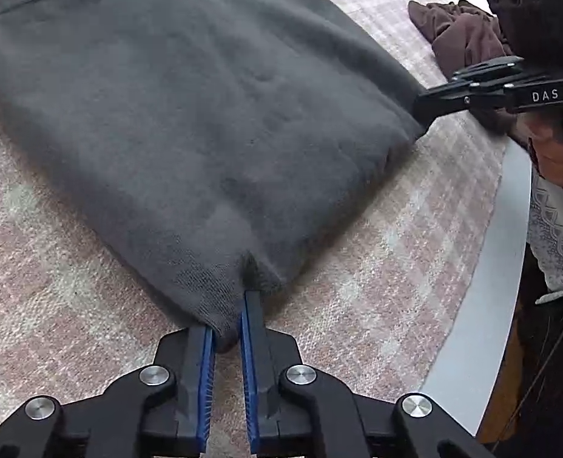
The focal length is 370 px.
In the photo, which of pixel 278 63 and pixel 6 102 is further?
pixel 278 63

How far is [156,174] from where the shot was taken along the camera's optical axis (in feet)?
0.416

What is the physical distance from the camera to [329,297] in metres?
0.171

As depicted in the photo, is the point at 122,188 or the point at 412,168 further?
the point at 412,168

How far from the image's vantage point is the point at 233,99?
0.161m

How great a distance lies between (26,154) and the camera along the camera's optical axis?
0.371 ft

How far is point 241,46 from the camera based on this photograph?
17.8 centimetres

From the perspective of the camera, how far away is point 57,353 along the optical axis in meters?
0.102

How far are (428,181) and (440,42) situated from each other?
20.7cm

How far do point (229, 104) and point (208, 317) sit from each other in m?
0.095

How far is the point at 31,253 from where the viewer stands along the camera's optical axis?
109 mm

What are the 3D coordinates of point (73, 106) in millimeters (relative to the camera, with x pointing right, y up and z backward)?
(-78, 46, -119)

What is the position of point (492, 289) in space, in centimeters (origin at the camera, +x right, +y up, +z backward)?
(16.8, -4.9, -25.8)

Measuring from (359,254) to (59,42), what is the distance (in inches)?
6.97

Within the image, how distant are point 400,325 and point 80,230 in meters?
0.160

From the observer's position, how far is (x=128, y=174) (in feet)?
0.396

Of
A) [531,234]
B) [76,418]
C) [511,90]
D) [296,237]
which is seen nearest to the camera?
[76,418]
